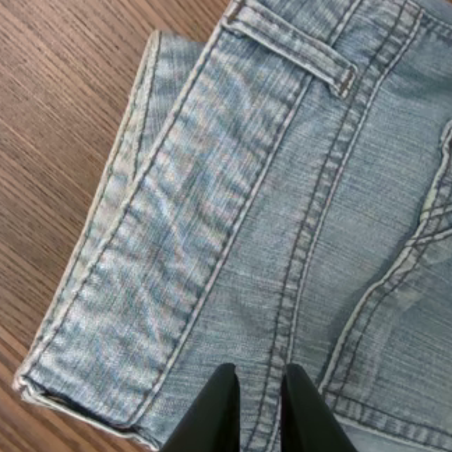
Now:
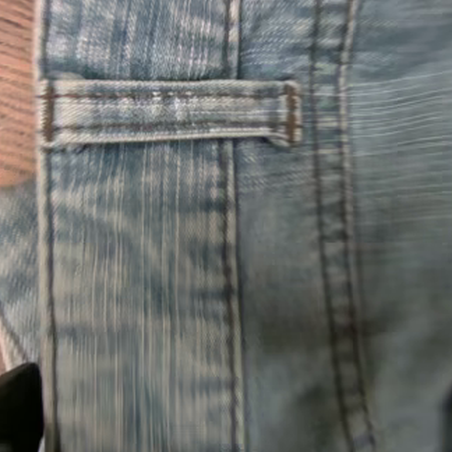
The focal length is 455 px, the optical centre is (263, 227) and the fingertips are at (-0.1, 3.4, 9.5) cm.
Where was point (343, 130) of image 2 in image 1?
[367, 107]
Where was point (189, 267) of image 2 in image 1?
[259, 123]
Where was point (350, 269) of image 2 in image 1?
[334, 182]
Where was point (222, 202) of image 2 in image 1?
[291, 103]
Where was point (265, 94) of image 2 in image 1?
[340, 63]
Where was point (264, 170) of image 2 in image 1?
[319, 101]
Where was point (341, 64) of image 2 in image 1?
[382, 74]
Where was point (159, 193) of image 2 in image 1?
[265, 79]
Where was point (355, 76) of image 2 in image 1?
[385, 84]
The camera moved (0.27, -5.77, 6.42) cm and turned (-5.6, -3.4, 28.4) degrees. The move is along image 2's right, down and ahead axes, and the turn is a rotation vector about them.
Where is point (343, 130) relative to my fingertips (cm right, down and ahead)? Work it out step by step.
In image 1: (367, 107)
Lens distortion: small
With the camera's turn undone = (367, 107) rotated by (5.6, 3.4, -28.4) degrees = (314, 14)
Disparity in y = 14 - 130 = -116 px
Pixels from centre = 14 - 227 = -213 px
Depth = (focal length * move down - pixels from centre * move ahead) / disparity = (455 * (-5.77) - (-213) * 6.42) / (-116) = (-2625.35 - (-1367.46)) / (-116) = -1257.89 / (-116) = 10.8 cm
Right of the camera = (x - centre x) * depth / focal length = (343 - 263) * 10.8 / 455 = 1.9 cm
Down from the camera = (y - centre y) * depth / focal length = (130 - 227) * 10.8 / 455 = -2.3 cm
Offset = (right, down, depth) - fingertips = (1.9, -2.3, 10.8) - (-0.1, 3.4, 9.5) = (2.0, -5.7, 1.3) cm
Between the fingers? no
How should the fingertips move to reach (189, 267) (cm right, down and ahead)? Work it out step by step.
In image 1: (259, 123)
Lens distortion: small
With the camera's turn undone = (259, 123) rotated by (5.6, 3.4, -28.4) degrees = (224, 85)
Disparity in y = 85 - 267 = -182 px
Pixels from centre = 85 - 227 = -142 px
Depth = (focal length * move down - pixels from centre * move ahead) / disparity = (455 * (-5.77) - (-142) * 6.42) / (-182) = (-2625.35 - (-911.64)) / (-182) = -1713.71 / (-182) = 9.4 cm
Right of the camera = (x - centre x) * depth / focal length = (189 - 263) * 9.4 / 455 = -1.5 cm
Down from the camera = (y - centre y) * depth / focal length = (267 - 227) * 9.4 / 455 = 0.8 cm
Offset = (right, down, depth) - fingertips = (-1.5, 0.8, 9.4) - (-0.1, 3.4, 9.5) = (-1.4, -2.6, -0.1) cm
Between the fingers? no
